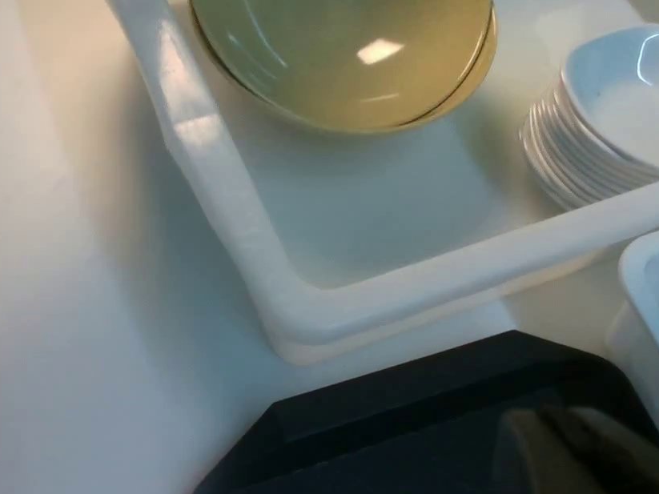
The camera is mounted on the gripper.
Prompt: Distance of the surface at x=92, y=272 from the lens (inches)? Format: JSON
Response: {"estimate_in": 19.1}

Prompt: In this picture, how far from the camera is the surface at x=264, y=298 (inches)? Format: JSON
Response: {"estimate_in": 13.4}

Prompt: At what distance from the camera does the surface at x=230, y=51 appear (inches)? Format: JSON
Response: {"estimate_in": 20.0}

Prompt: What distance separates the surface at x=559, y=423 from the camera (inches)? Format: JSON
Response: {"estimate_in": 4.2}

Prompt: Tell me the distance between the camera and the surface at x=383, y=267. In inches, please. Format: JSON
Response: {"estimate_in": 20.4}

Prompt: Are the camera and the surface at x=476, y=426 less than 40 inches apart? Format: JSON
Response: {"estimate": true}

